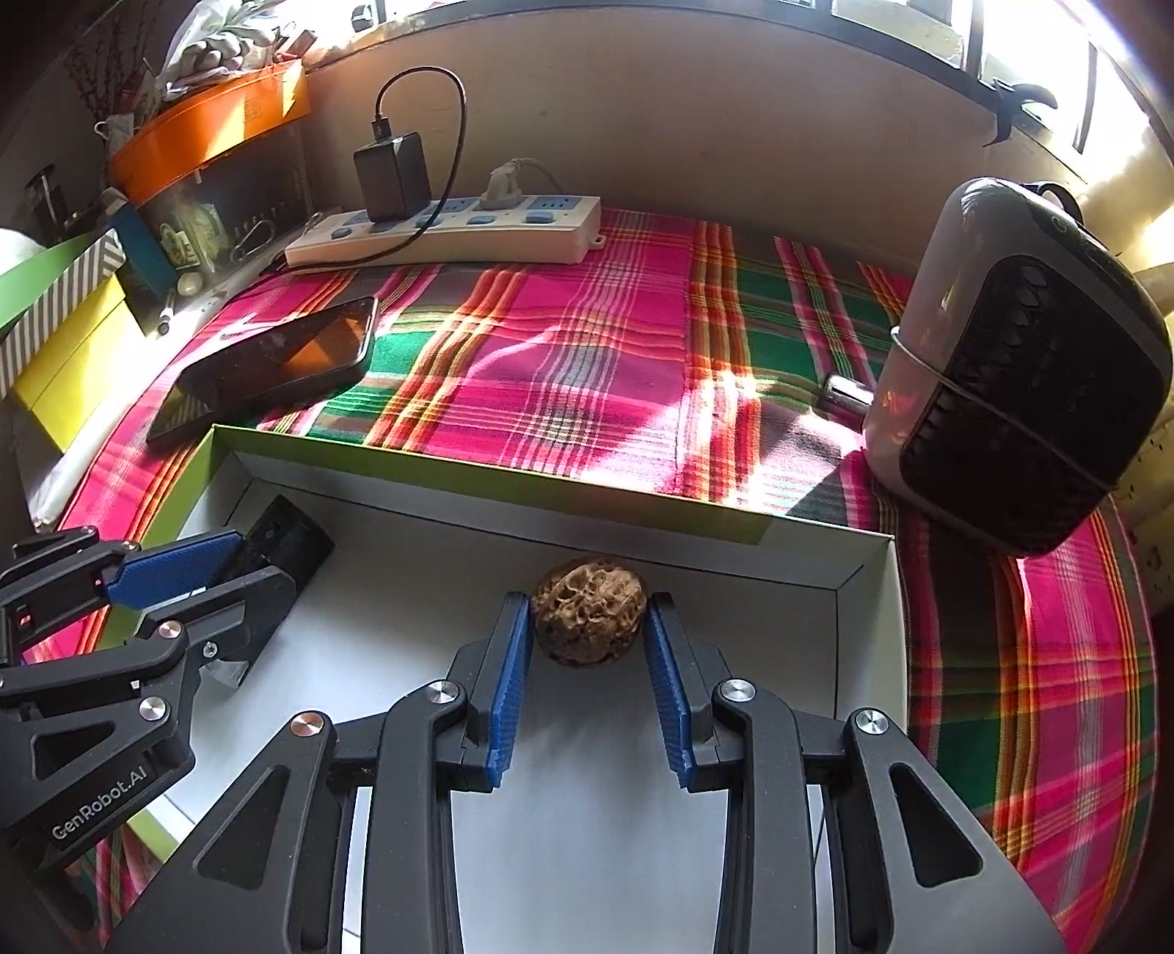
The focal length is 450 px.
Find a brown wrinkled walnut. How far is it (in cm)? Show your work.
Pixel: (588, 604)
Edges: (530, 612), (643, 612)
Apparent size = 643 - 530 = 113 px
True size ≈ 2.8 cm
Depth = focal length * true size / apparent size = 450 * 2.8 / 113 = 11.2 cm
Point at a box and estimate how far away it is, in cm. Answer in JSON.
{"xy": [588, 849], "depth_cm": 9.1}
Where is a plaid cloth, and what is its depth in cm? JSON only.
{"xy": [666, 362], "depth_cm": 19.9}
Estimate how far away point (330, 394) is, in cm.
19.2
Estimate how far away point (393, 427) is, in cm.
17.7
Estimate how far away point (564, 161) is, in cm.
33.1
